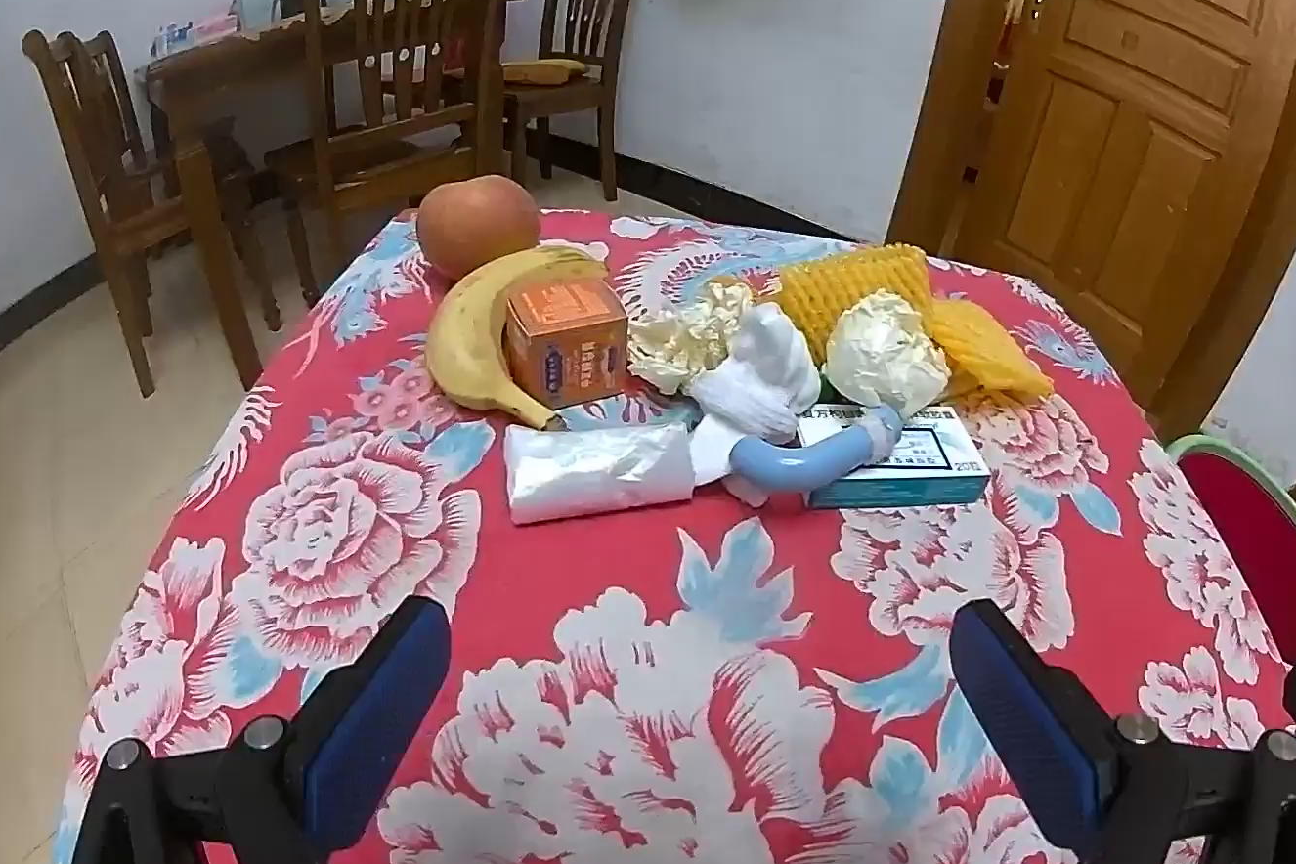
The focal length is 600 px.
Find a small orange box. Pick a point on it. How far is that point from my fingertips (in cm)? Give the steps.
Where the fingertips would meet: at (703, 588), depth ≈ 13.1 cm
Small orange box: at (565, 336), depth ≈ 25.5 cm
Forward = object depth - fingertip depth = 25.5 - 13.1 = 12.4 cm
Right of the fingertips ≈ -6.0 cm
Down from the fingertips ≈ -7.6 cm
Straight-line distance = √(forward² + right² + down²) = √(12.4² + (-6.0)² + (-7.6)²) = 15.7 cm
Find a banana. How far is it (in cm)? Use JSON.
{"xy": [467, 363], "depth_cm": 25.8}
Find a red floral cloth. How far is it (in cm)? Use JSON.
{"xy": [701, 799], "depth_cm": 15.8}
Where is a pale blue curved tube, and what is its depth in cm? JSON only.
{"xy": [777, 468], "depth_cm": 22.5}
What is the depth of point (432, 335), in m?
0.267
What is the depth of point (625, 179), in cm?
195.3
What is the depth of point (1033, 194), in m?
1.460
